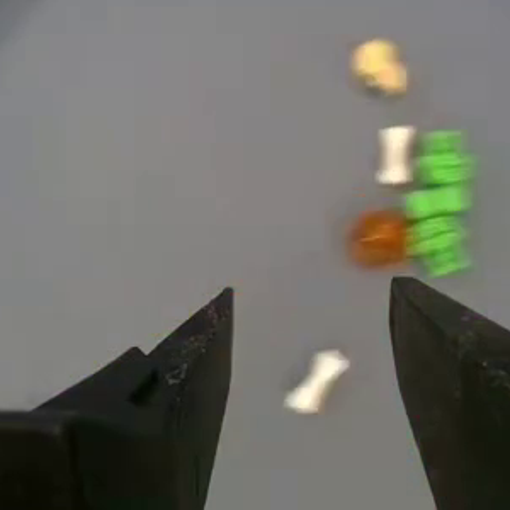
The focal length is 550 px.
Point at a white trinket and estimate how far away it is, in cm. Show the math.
Pixel: (318, 383)
Opposite edges: (296, 412), (338, 350)
Span in the image = sqrt((338 - 296)^2 + (412 - 350)^2) = 75 px
True span: about 2.9 cm
Depth = focal length * true span / span in the image = 550 * 2.9 / 75 = 21.3 cm
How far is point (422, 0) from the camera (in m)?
0.248
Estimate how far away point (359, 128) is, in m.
0.236
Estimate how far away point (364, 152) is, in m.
0.234
